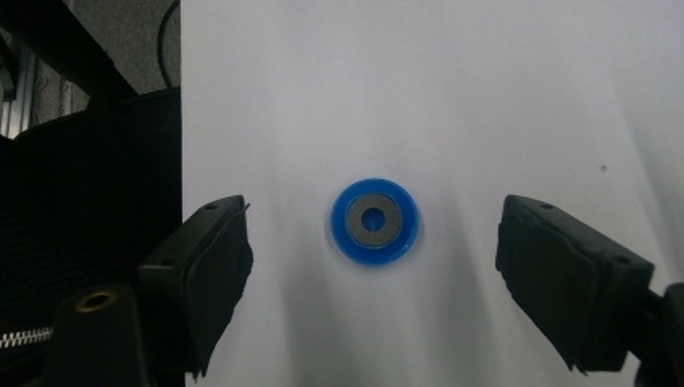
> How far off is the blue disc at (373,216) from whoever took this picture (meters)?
0.118 m, roughly.
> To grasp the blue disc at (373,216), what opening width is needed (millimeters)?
Roughly 29 mm.
